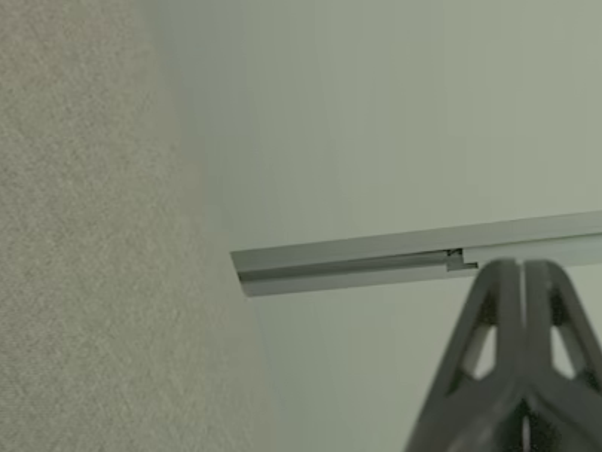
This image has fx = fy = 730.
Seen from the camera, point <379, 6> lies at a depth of 61 cm.
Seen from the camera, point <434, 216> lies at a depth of 71 cm.
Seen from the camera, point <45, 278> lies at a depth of 28 cm.
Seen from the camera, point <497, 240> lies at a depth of 71 cm.
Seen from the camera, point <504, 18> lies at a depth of 59 cm.
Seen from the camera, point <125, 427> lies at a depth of 32 cm.
